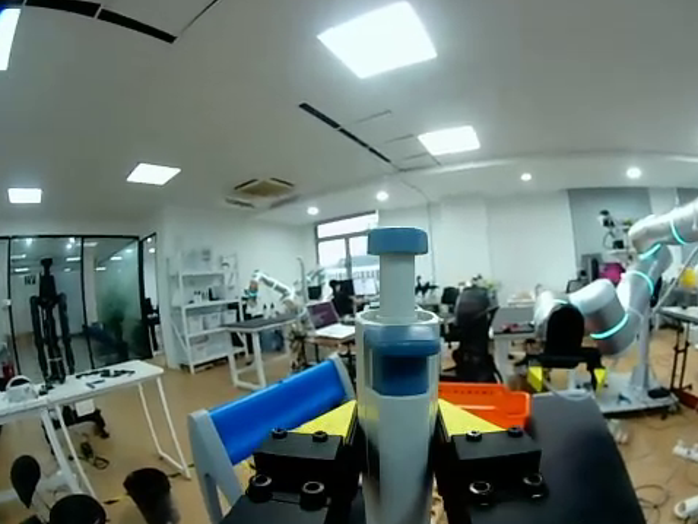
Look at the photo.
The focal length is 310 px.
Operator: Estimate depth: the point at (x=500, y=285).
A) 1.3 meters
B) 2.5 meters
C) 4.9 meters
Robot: C
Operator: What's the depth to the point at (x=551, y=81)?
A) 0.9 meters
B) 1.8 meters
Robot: B
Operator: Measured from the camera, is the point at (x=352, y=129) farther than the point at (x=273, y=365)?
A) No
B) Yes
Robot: A
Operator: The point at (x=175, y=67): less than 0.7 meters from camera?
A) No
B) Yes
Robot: A
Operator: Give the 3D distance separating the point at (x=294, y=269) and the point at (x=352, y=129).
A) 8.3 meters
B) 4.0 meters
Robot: B
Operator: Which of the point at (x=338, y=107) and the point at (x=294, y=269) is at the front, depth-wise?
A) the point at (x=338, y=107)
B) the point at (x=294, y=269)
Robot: A
